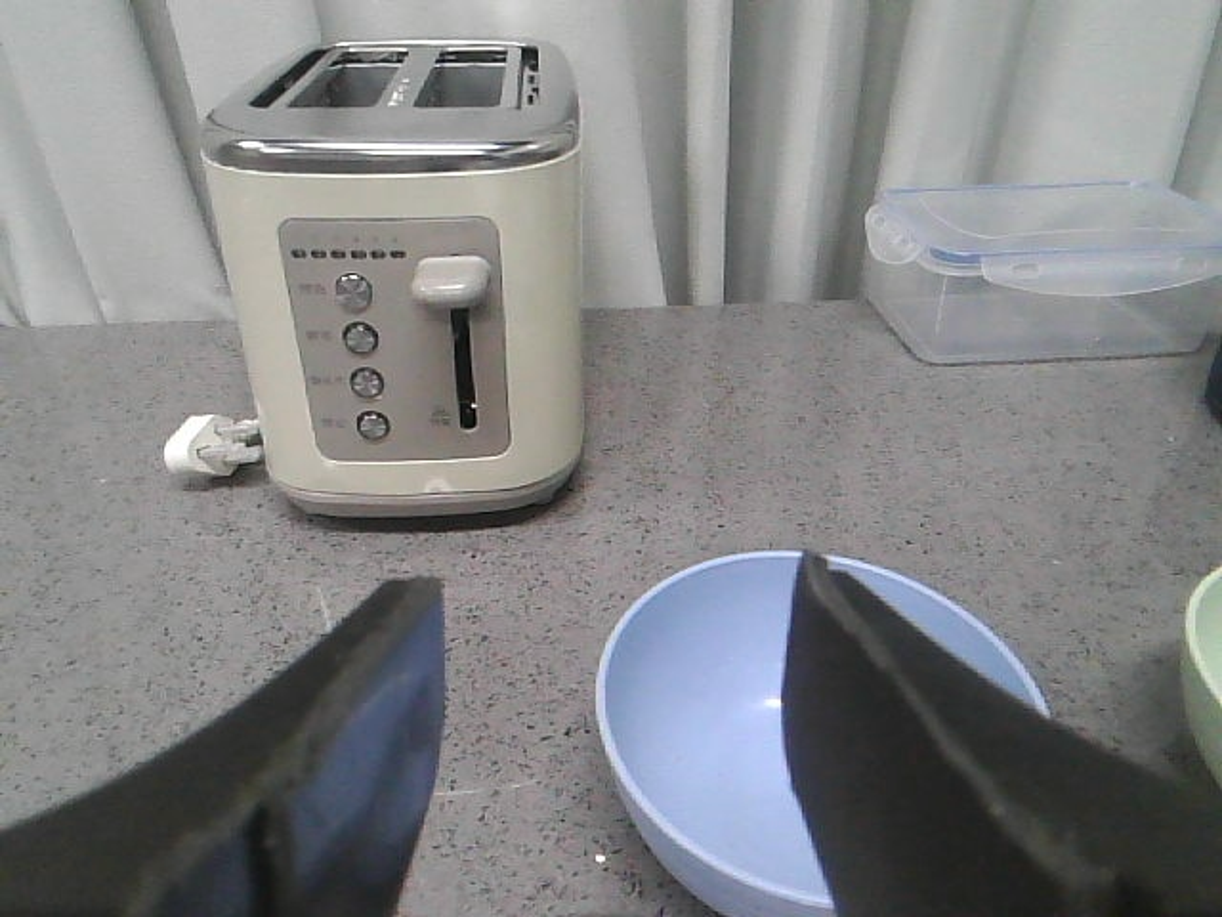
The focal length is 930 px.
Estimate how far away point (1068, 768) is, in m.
0.07
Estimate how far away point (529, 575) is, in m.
0.41
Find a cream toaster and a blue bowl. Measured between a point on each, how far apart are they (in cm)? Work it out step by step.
Cream toaster: at (396, 180), depth ≈ 34.8 cm
Blue bowl: at (694, 658), depth ≈ 33.4 cm
Gap across the image ≈ 20.5 cm
Depth gap = 34.8 - 33.4 = 1.4 cm
Straight-line distance = √(gap across the image² + depth gap²) = √(20.5² + 1.4²) = 20.5 cm
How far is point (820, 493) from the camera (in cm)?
47.0
